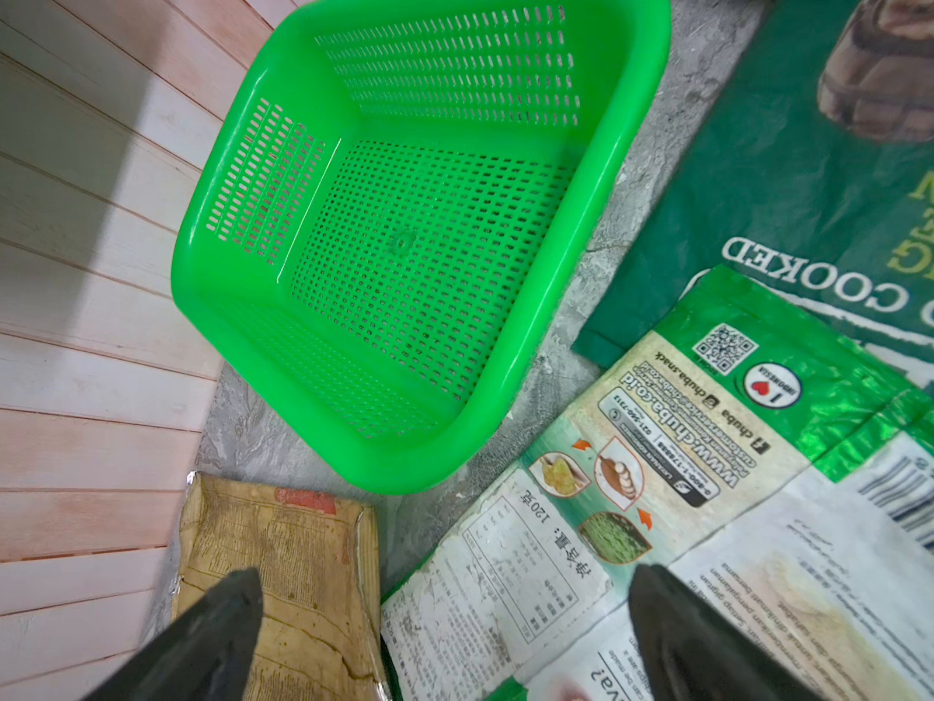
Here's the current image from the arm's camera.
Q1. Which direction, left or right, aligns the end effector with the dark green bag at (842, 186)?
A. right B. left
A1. A

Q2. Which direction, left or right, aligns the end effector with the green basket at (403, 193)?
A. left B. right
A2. A

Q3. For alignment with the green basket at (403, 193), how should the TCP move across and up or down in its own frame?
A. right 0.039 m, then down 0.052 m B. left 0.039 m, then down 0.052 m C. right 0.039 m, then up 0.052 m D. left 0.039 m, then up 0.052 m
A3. D

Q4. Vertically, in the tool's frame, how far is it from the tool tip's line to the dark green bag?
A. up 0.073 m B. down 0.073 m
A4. A

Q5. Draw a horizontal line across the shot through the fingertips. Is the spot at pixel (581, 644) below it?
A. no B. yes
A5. B

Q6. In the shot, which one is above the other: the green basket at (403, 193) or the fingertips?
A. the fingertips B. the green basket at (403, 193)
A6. B

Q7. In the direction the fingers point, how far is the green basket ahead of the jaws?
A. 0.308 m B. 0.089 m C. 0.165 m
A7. A

